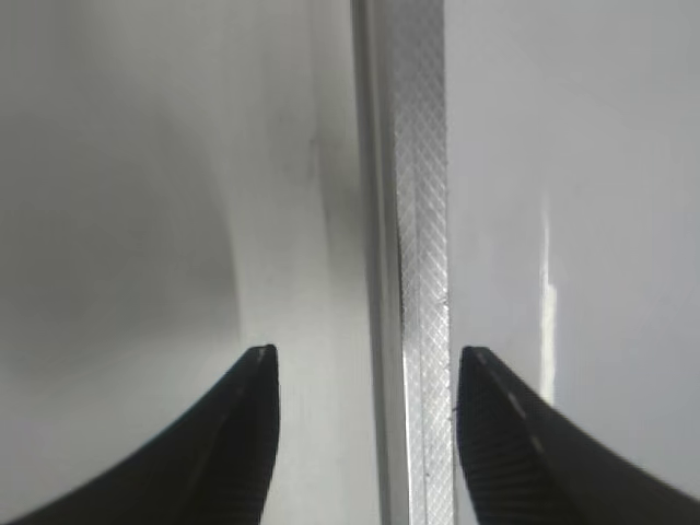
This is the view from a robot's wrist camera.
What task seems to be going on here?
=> The open gripper seems to be lined up with a narrow upright strip, perhaps to grip it, though the exact task isn't clear.
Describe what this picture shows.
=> Two dark gripper fingers are held apart in front of a pale grey surface, with a shiny strip with a crisscross texture running from top to bottom between smooth panels.
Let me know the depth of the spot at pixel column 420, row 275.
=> 14.9 cm
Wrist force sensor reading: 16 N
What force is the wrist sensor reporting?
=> The wrist sensor is reporting a force of 16 N.
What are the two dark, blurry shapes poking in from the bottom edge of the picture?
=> The gripper's fingers
